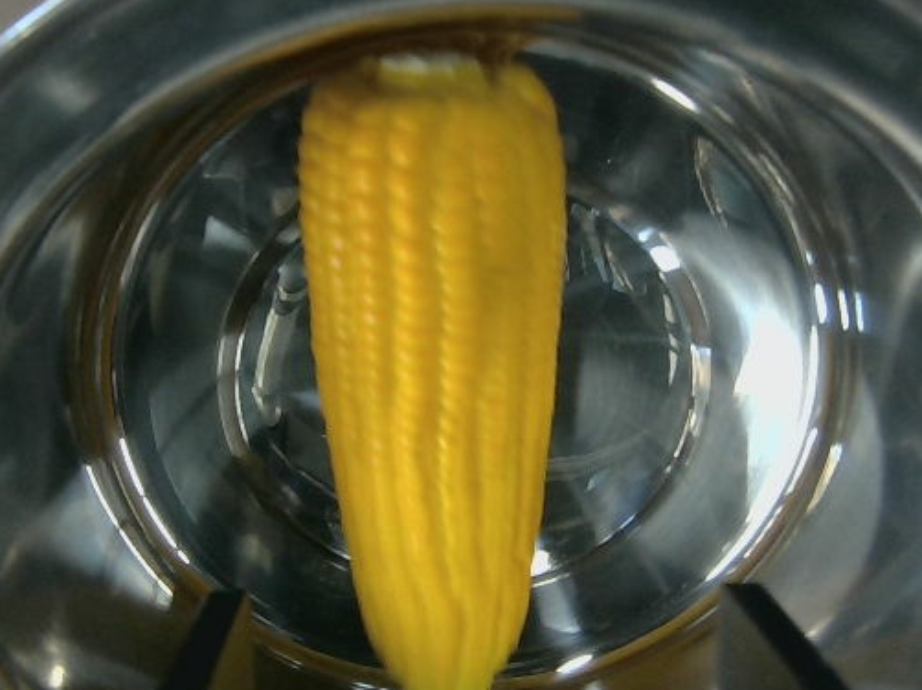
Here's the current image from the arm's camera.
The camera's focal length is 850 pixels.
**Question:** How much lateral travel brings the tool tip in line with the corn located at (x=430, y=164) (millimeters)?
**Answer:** left 9 mm

